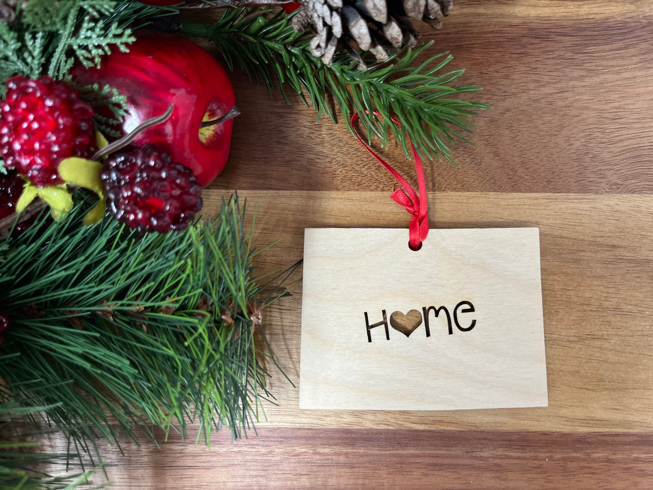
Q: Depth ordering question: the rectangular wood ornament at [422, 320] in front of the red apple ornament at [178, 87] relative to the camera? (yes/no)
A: No.
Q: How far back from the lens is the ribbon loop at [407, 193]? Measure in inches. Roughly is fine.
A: It's about 10 inches away.
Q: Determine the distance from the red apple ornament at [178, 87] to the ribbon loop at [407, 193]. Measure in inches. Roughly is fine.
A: About 4 inches.
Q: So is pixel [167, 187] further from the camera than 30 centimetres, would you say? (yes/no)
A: No.
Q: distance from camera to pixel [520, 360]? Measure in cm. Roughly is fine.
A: 25 centimetres from the camera.
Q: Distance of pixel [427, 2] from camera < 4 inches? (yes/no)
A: No.
